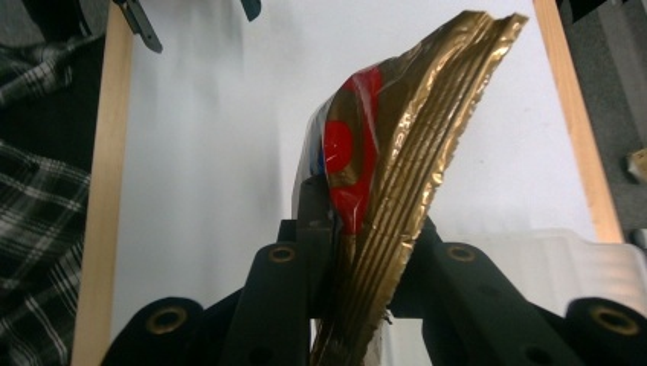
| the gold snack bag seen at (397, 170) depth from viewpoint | 0.069 metres |
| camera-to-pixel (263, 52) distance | 0.355 metres |
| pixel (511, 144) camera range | 0.390 metres |
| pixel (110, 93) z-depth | 0.315 metres |
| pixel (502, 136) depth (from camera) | 0.390 metres |
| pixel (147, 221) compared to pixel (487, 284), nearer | pixel (487, 284) |
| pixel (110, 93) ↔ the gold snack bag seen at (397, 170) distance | 0.340 metres |
